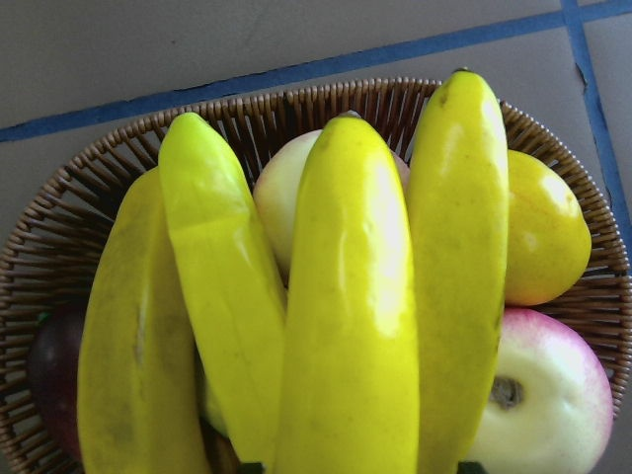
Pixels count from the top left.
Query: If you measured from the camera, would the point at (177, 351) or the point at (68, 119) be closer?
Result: The point at (177, 351)
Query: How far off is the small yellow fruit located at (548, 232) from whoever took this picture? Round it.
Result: Roughly 0.19 m
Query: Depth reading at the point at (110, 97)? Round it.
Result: Roughly 0.26 m
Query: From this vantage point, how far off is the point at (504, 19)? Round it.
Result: Roughly 0.27 m
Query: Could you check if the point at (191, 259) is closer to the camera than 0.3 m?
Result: Yes
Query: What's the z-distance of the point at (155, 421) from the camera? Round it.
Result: Roughly 0.16 m
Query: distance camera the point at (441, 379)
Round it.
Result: Roughly 0.15 m
